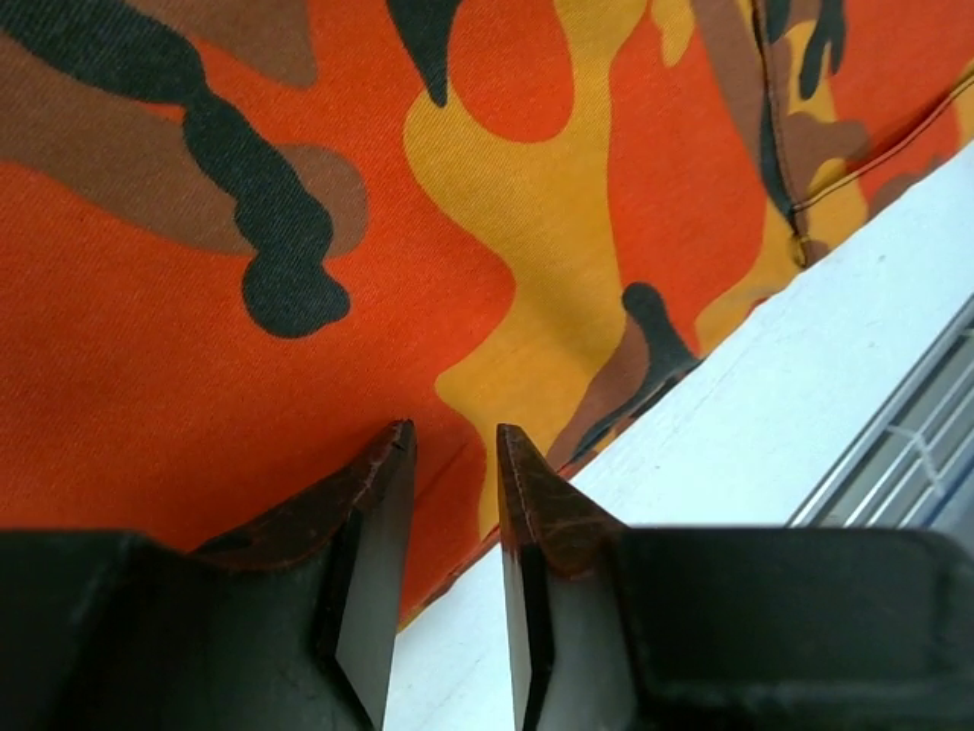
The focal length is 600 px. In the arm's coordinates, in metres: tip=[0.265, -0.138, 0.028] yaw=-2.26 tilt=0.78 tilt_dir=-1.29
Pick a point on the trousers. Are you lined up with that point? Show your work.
Trousers: at (227, 381)
Spot straight below the gripper: (442, 430)
Offset right in the picture ≈ -0.050 m
Offset up in the picture ≈ 0.020 m
Picture right, in the arm's axes = (cos(yaw), sin(yaw)) = (cos(-2.26), sin(-2.26)) = (-0.636, -0.772)
Picture up, in the arm's axes = (-sin(yaw), cos(yaw)) = (0.772, -0.636)
Move = offset right · picture right + offset up · picture up = -0.050 · (-0.636, -0.772) + 0.020 · (0.772, -0.636) = (0.047, 0.026) m
New position = tip + move = (0.265, -0.138) + (0.047, 0.026) = (0.312, -0.112) m
Distance to move = √(0.047² + 0.026²) = 0.054 m
Lined up (within 0.02 m)? 0.054 ≥ 0.02, so no
